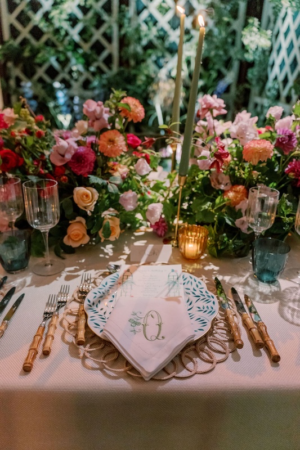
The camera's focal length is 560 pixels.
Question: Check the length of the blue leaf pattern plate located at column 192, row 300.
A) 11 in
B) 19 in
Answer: A

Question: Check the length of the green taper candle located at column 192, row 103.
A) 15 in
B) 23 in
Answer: A

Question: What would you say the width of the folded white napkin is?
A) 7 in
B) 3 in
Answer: A

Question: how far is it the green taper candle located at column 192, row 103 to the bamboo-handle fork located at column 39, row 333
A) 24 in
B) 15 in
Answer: A

